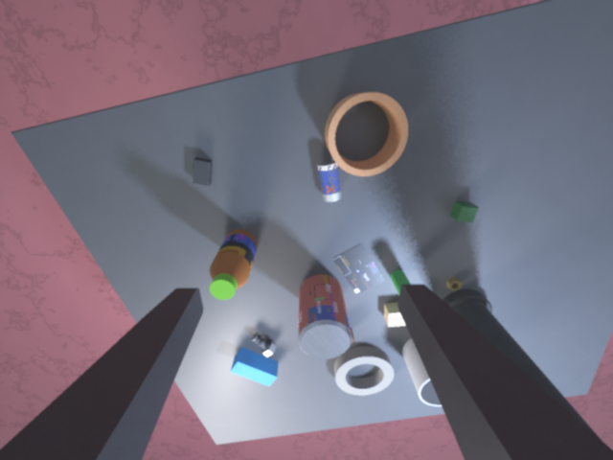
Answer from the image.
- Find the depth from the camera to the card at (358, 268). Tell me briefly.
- 0.447 m or so.
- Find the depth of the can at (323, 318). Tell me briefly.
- 0.358 m or so.
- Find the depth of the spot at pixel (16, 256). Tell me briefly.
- 1.273 m or so.
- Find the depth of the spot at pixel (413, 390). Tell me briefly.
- 0.591 m or so.
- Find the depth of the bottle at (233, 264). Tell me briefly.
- 0.339 m or so.
